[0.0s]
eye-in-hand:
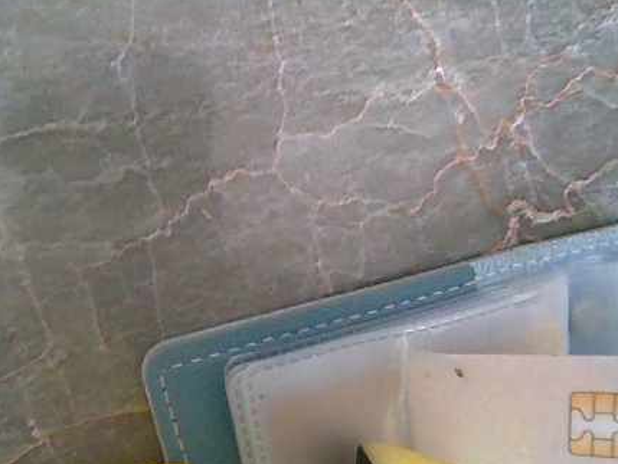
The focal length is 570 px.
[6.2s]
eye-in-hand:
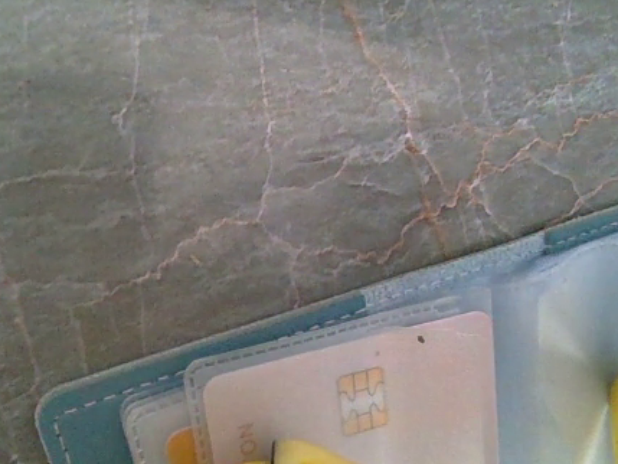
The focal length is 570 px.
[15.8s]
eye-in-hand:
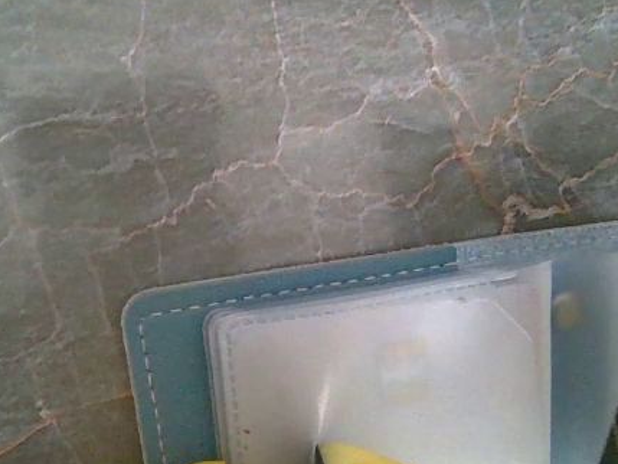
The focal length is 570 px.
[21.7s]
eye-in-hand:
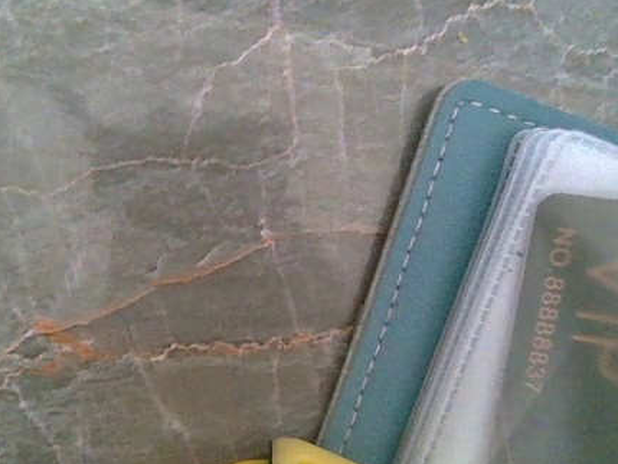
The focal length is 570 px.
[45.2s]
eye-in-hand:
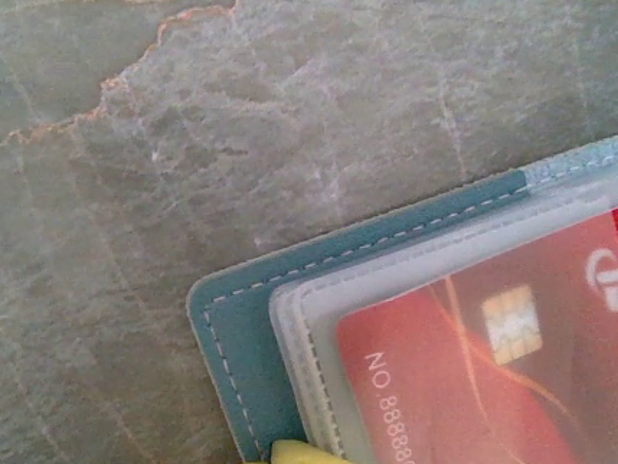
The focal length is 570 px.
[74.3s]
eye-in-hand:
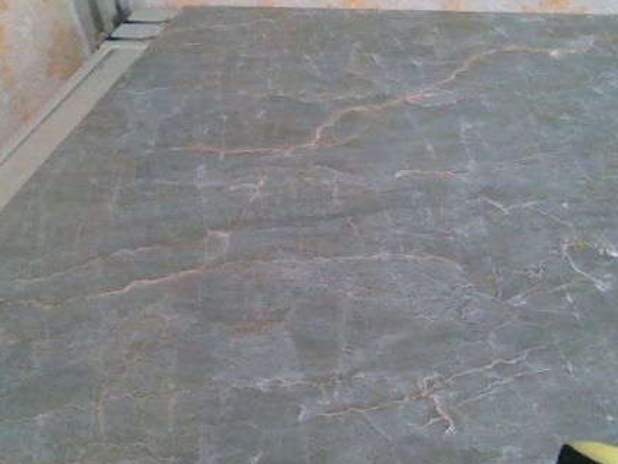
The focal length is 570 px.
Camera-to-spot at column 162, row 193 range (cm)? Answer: 28.2 centimeters
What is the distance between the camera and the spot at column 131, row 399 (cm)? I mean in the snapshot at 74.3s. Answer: 19.8 centimeters
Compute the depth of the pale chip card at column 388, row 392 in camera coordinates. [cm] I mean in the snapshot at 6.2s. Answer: 10.2 centimeters
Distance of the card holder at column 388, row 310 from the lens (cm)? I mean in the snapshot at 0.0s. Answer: 9.7 centimeters
